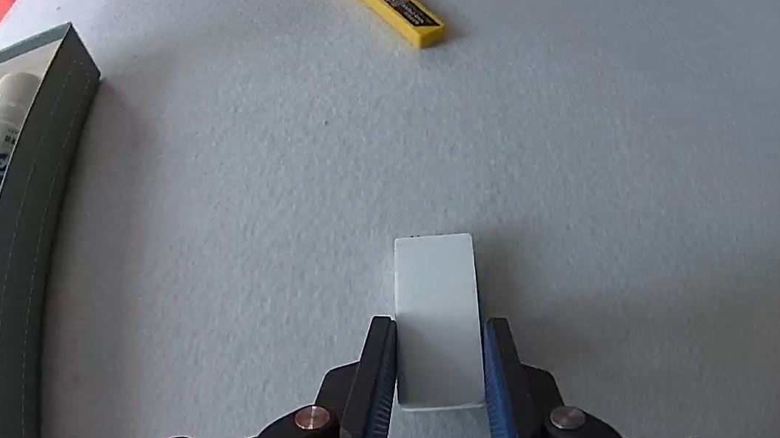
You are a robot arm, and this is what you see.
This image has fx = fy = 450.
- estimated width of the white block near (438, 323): 22 mm
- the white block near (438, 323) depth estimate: 120 mm
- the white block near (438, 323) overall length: 49 mm
